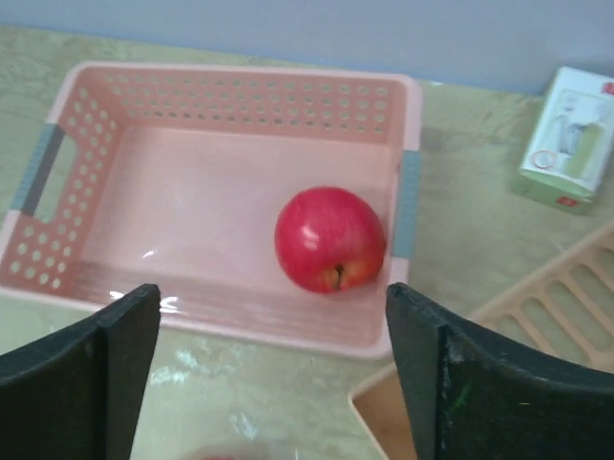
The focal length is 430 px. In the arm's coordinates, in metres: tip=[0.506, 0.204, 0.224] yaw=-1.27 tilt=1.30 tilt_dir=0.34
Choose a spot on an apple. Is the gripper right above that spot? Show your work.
Apple: at (328, 236)
Going straight down, the gripper lands at: (305, 352)
Error right in the image ≈ 0.017 m
Error up in the image ≈ 0.076 m
Image right, in the arm's axes = (cos(yaw), sin(yaw)) = (cos(-1.27), sin(-1.27)) = (0.296, -0.955)
Image up, in the arm's axes = (-sin(yaw), cos(yaw)) = (0.955, 0.296)
Move = error right * image right + error up * image up = 0.017 * (0.296, -0.955) + 0.076 * (0.955, 0.296) = (0.078, 0.006) m
Goal = tip + move = (0.506, 0.204) + (0.078, 0.006) = (0.584, 0.210) m
Distance to move = sqrt(0.078^2 + 0.006^2) = 0.078 m
Lined up (within 0.02 m)? 0.078 >= 0.02, so no
